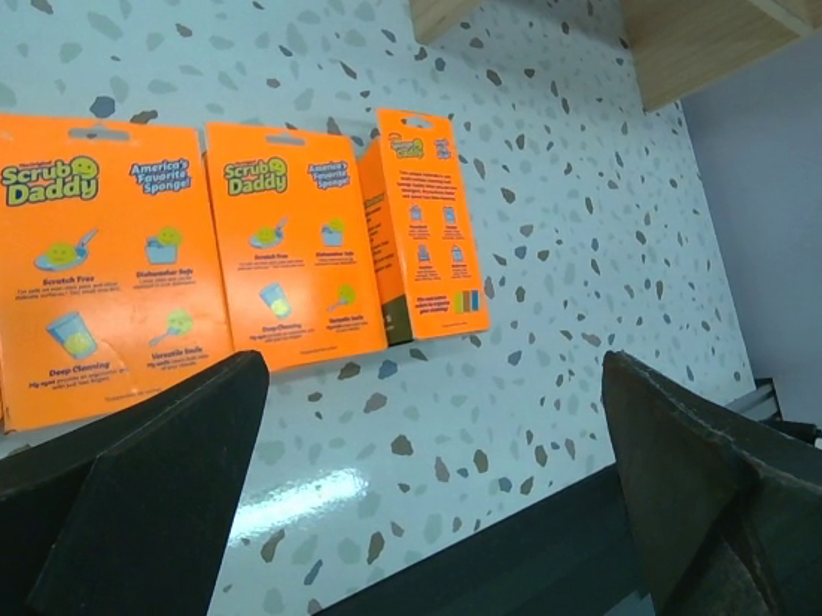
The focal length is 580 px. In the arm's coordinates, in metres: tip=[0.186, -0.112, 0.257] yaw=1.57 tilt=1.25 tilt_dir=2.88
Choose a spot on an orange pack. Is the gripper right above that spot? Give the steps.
Orange pack: at (107, 304)
Spot straight below the gripper: (173, 408)
Error right in the image ≈ -0.049 m
Error up in the image ≈ 0.045 m
Image right, in the arm's axes = (cos(yaw), sin(yaw)) = (cos(1.57), sin(1.57)) = (0.001, 1.000)
Image up, in the arm's axes = (-sin(yaw), cos(yaw)) = (-1.000, 0.001)
Move = error right · image right + error up · image up = -0.049 · (0.001, 1.000) + 0.045 · (-1.000, 0.001) = (-0.045, -0.049) m
Goal = tip + move = (0.186, -0.112) + (-0.045, -0.049) = (0.141, -0.161) m
Length of the move = √((-0.045)² + (-0.049)²) = 0.067 m
Lined up (within 0.02 m)? 0.067 ≥ 0.02, so no
